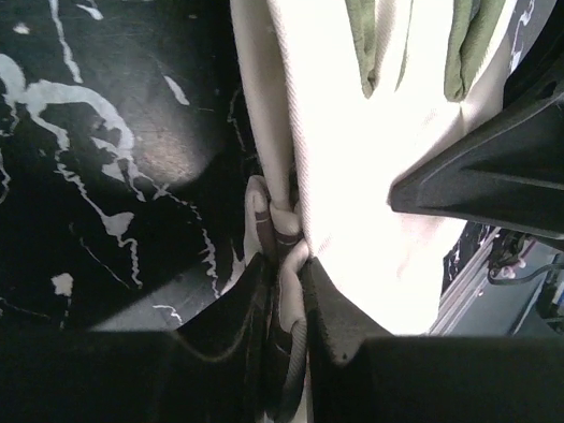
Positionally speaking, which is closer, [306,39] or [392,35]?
[306,39]

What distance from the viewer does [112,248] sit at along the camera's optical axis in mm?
118

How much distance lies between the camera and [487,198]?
19.5 centimetres

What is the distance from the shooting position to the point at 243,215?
15.1cm

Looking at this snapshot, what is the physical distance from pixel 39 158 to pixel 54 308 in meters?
0.042

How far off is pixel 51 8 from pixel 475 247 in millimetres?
404

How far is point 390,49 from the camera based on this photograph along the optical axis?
0.132 metres

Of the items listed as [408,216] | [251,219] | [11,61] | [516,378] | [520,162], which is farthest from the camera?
[408,216]

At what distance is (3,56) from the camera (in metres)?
0.083

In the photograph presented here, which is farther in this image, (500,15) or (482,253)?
(482,253)

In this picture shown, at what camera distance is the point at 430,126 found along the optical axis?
0.179 meters

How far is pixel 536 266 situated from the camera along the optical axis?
2.243 ft

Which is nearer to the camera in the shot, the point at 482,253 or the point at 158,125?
the point at 158,125

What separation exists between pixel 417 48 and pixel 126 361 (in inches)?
5.65

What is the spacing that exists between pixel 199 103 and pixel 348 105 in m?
0.043

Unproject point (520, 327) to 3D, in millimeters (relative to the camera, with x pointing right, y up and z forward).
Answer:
(570, -278, 987)

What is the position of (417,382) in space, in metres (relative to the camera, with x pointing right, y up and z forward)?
(0.010, -0.013, 0.032)

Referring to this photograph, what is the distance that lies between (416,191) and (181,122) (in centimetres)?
12.0

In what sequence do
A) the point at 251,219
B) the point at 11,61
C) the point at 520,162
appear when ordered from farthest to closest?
the point at 520,162, the point at 251,219, the point at 11,61

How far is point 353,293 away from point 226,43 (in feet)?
0.379

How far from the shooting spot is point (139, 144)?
11.1 cm

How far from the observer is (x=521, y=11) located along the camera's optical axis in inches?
10.15

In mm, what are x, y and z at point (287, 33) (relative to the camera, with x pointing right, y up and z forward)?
(1, 41, 96)
